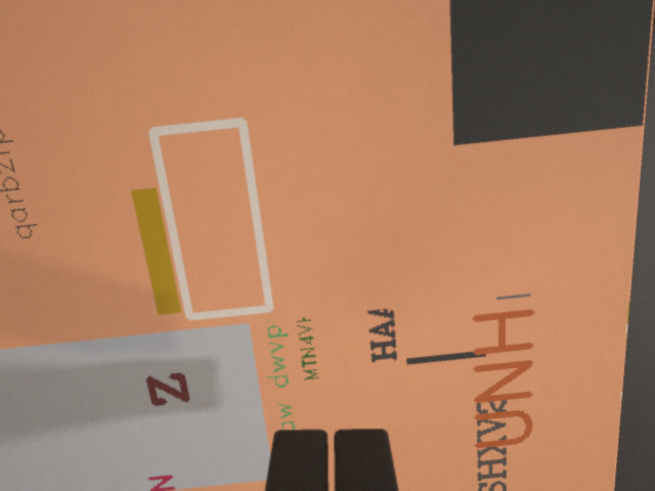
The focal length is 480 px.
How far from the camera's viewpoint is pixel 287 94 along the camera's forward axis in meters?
0.09

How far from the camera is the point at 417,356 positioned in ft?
0.35

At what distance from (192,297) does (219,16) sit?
2.18 inches

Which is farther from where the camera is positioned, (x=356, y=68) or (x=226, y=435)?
(x=226, y=435)

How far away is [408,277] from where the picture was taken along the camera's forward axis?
10.2cm

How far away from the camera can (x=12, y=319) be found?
0.334 feet

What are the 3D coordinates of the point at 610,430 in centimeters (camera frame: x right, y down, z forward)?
(6.8, 4.4, 11.4)

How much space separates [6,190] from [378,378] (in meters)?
0.09

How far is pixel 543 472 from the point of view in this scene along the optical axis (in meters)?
0.12

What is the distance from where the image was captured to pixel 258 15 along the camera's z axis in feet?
0.28

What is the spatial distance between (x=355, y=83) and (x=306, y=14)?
0.01 metres

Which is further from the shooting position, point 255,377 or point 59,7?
point 255,377

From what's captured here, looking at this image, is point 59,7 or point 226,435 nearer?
point 59,7

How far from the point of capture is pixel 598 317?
0.11 meters

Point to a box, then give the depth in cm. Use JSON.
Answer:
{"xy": [316, 237], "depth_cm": 9.9}

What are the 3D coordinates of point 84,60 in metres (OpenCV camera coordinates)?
(-0.045, -0.034, 0.088)

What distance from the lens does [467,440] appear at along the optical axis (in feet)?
0.37
